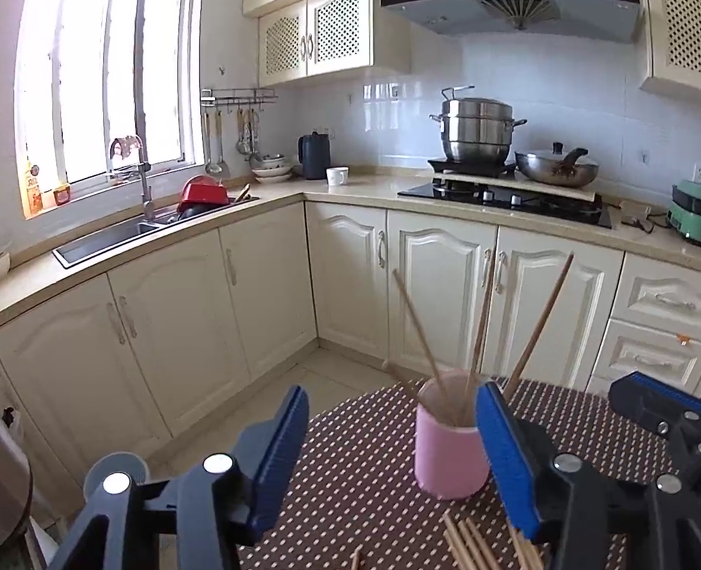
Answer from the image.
Prompt: How distant is the spot at pixel (332,130) from the pink cup at (450,452)? Answer in a sentence.
Response: The 3D distance between the pink cup at (450,452) and the spot at pixel (332,130) comes to 6.6 feet.

Prompt: From the camera's point of view, is the spot at pixel (332,130) more than 10 feet away? Reply YES or NO.
Response: NO

Prompt: The pink cup at (450,452) and the spot at pixel (307,289): which of them is farther from the lens? Answer in a sentence.
Response: For the pink cup at (450,452) versus the spot at pixel (307,289), the deeper object is the spot at pixel (307,289).

Prompt: which of the spot at pixel (155,82) and the spot at pixel (693,270) does the camera see from farther away
Answer in a sentence.
Response: Given the spot at pixel (155,82) and the spot at pixel (693,270), the farther one from the lens is the spot at pixel (155,82).

Prompt: Of the spot at pixel (192,502) and the spot at pixel (204,186), which sits deeper in the scene? Answer in a sentence.
Response: Between the spot at pixel (192,502) and the spot at pixel (204,186), the greater distance from the camera belongs to the spot at pixel (204,186).

Prompt: How far are the spot at pixel (192,502) and the spot at pixel (599,123) from each other? Answer in a sentence.
Response: The segment joining the spot at pixel (192,502) and the spot at pixel (599,123) has a length of 5.5 feet.

Prompt: Distance of the spot at pixel (155,82) relative to the spot at pixel (693,270)? Answer in a sentence.
Response: As the crow flies, the spot at pixel (693,270) to the spot at pixel (155,82) is 7.5 feet.

